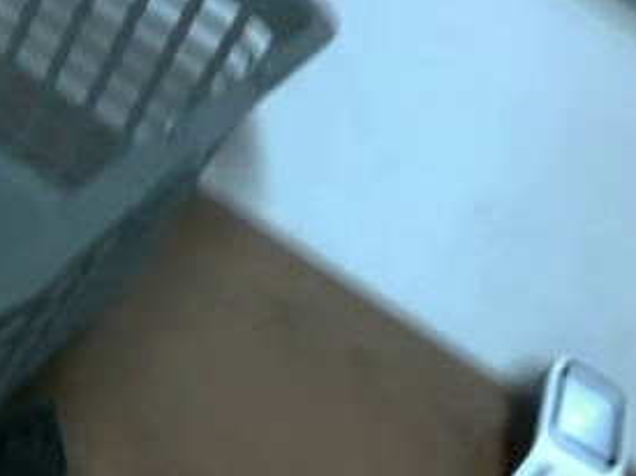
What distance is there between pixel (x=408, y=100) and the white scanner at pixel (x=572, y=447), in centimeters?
34.0 cm.
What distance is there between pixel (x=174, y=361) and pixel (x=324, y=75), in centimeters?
29.8 cm.
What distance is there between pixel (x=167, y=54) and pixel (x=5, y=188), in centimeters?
17.9 cm.
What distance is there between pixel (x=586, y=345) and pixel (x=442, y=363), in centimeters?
14.9 cm.
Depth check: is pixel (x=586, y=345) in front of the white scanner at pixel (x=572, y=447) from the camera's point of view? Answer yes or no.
No.
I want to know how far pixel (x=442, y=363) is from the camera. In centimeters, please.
75.1 cm.
